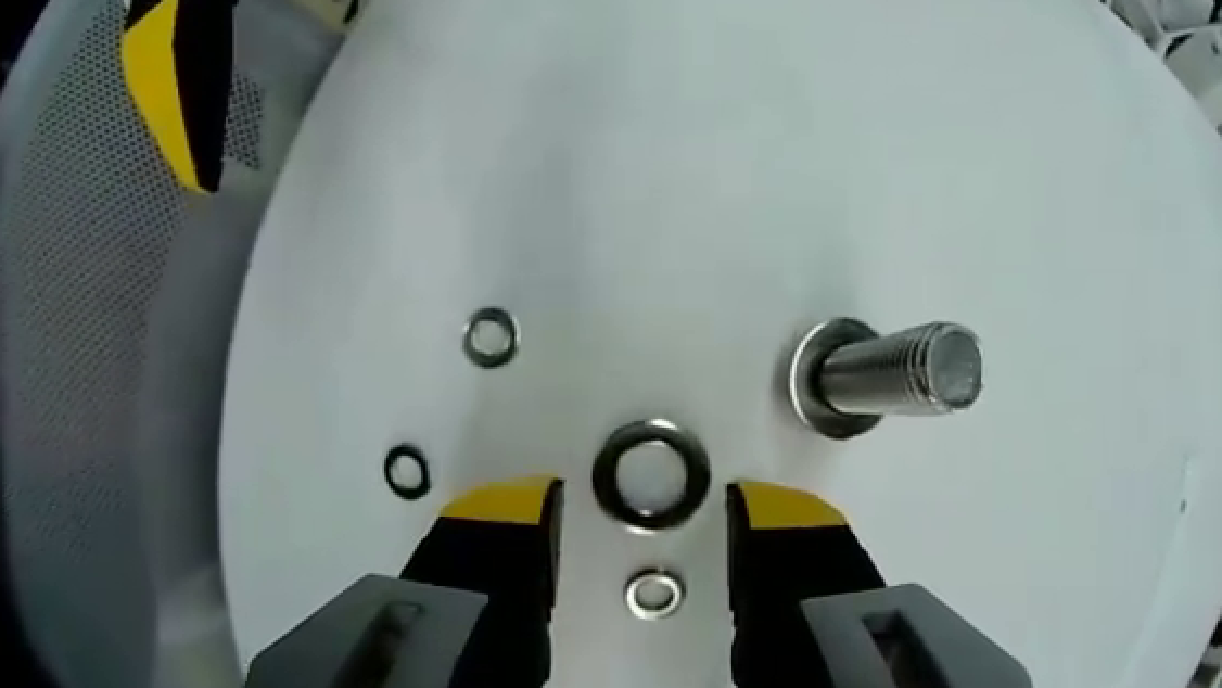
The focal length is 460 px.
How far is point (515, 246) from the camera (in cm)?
14.8
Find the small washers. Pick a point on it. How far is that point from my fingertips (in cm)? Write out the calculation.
Where the fingertips would meet: pixel (640, 494), depth ≈ 12.5 cm
Small washers: pixel (489, 335), depth ≈ 14.2 cm
Ahead = object depth - fingertip depth = 14.2 - 12.5 = 1.7 cm
Right of the fingertips ≈ -4.8 cm
Down from the fingertips ≈ -4.5 cm
Distance = sqrt(ahead^2 + right^2 + down^2) = sqrt(1.7^2 + (-4.8)^2 + (-4.5)^2) = 6.8 cm
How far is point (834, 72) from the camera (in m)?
0.164
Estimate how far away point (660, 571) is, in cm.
12.3
